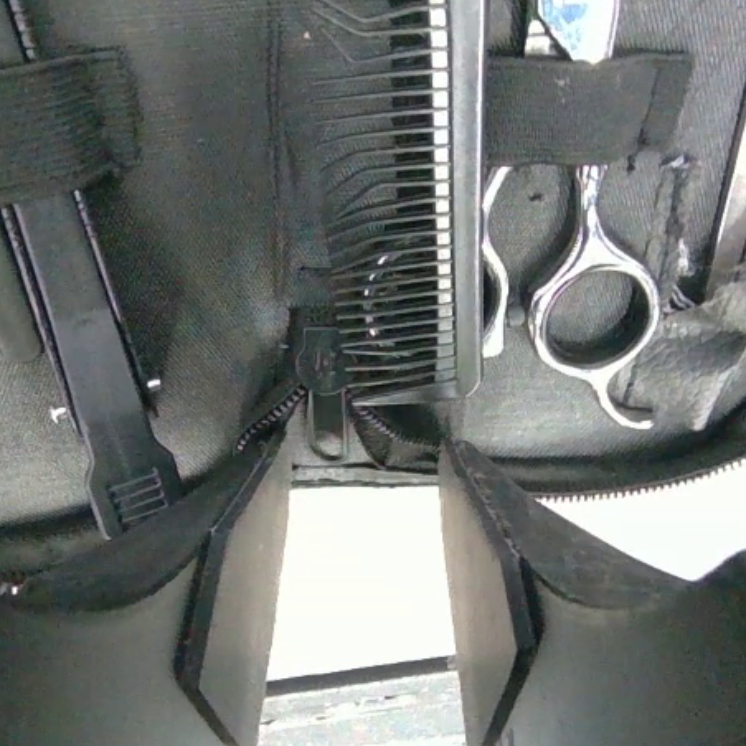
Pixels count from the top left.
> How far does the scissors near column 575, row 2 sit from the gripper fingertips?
The scissors near column 575, row 2 is located 3.6 inches from the end effector's fingertips.
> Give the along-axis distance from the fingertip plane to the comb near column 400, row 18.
The along-axis distance from the fingertips to the comb near column 400, row 18 works out to 0.7 inches.
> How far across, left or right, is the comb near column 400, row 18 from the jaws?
To be in line with the comb near column 400, row 18, the fingertips should slide 0.3 inches right.
